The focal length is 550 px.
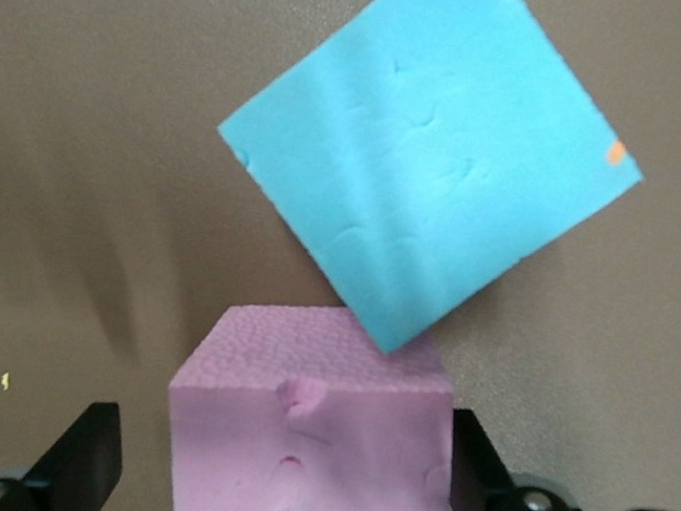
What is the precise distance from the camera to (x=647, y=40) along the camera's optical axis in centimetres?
15.6

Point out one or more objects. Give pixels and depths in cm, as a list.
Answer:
- turned light blue block (427, 208): 10.9 cm
- pink block (313, 451): 12.0 cm

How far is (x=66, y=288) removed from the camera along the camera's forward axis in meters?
0.18

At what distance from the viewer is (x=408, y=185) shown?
0.354 ft

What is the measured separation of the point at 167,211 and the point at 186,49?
50mm

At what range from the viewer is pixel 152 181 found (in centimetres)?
16.9

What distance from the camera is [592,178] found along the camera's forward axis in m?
0.11

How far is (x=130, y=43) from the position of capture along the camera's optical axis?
6.36 inches

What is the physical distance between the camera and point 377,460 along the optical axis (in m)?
0.12

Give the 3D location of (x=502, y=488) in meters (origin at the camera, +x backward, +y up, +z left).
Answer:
(-0.117, -0.048, -0.033)

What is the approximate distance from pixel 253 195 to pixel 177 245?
0.097 feet

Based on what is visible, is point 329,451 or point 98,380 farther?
point 98,380

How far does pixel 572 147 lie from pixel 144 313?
13.5 centimetres

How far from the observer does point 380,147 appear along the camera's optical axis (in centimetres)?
10.7

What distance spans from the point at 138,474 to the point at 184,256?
78mm

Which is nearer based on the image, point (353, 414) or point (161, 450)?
point (353, 414)

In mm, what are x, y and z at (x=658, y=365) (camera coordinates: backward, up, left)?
(-174, -33, -97)

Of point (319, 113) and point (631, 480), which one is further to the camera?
point (631, 480)
